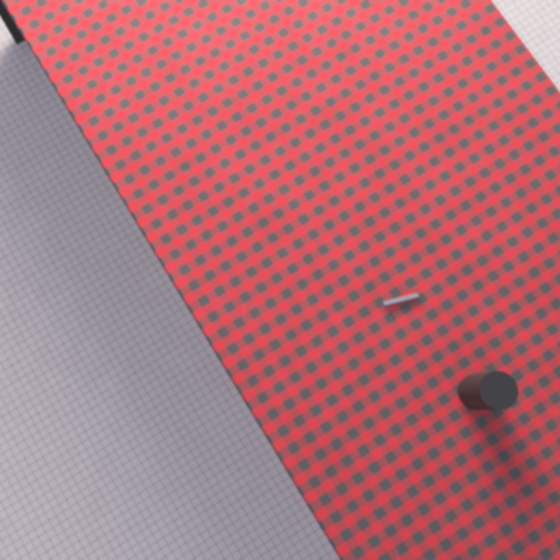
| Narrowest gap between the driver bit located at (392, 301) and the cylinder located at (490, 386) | 10.7cm |
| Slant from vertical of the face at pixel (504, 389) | 90 degrees |
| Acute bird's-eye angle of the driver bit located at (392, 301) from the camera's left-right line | 15 degrees |
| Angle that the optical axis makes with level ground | 79 degrees |
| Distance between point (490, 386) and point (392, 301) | 15.0cm |
